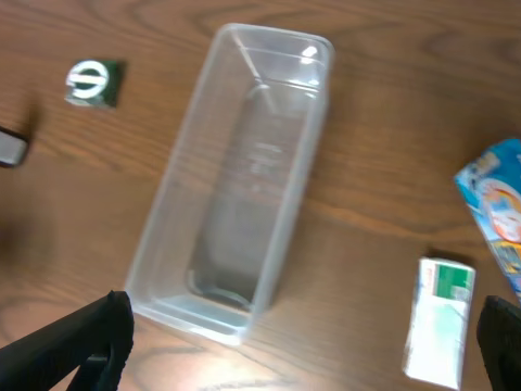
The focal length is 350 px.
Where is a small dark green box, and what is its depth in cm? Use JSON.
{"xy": [93, 79], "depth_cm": 48.1}
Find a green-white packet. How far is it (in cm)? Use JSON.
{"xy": [433, 360], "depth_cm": 35.0}
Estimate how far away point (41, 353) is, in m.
0.064
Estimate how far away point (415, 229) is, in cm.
40.8
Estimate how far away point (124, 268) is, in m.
0.443
